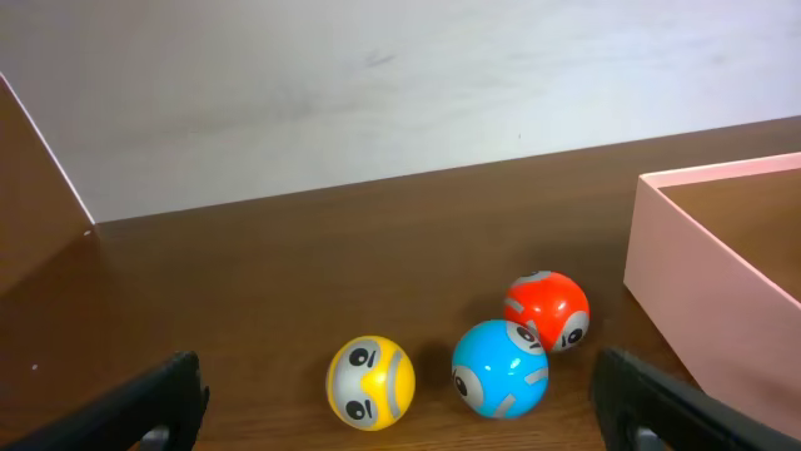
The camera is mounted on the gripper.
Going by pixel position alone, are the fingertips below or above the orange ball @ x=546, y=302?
below
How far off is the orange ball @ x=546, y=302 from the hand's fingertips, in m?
about 0.204 m
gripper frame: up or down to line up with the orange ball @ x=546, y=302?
down
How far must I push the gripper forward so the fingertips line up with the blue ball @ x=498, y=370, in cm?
about 10.2 cm
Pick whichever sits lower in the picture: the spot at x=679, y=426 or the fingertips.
the spot at x=679, y=426
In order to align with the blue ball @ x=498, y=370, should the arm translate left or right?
right
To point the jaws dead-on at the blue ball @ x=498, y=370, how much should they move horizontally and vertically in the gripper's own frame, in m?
0.056 m to the right and 0.104 m down
